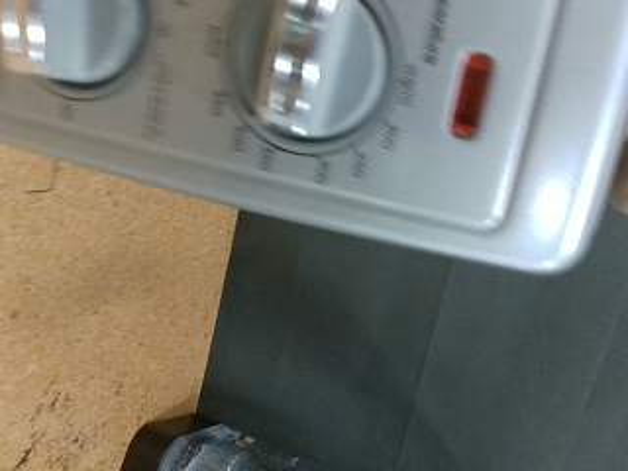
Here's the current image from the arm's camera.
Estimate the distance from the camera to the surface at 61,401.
Close to 37.7 cm.
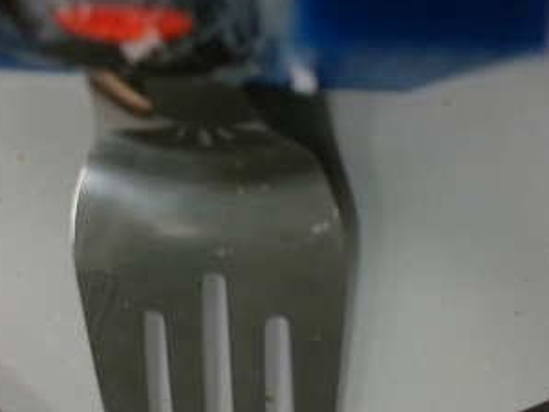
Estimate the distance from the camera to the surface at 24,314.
Close to 10.1 cm.
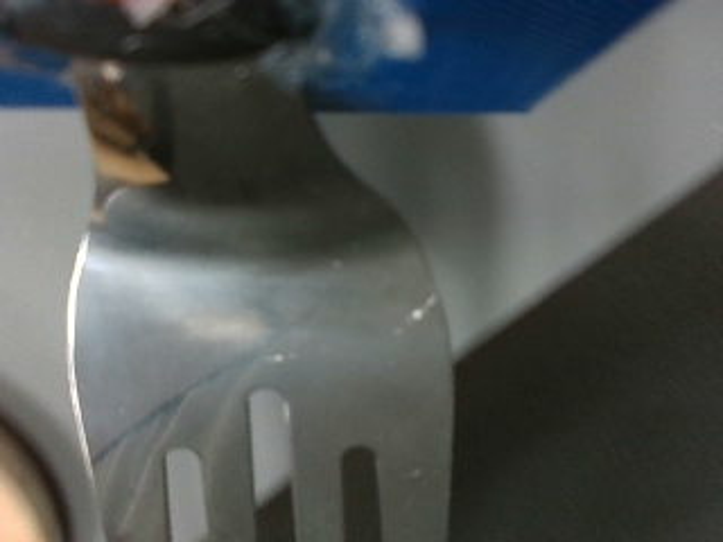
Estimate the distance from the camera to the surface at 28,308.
Close to 12.1 cm.
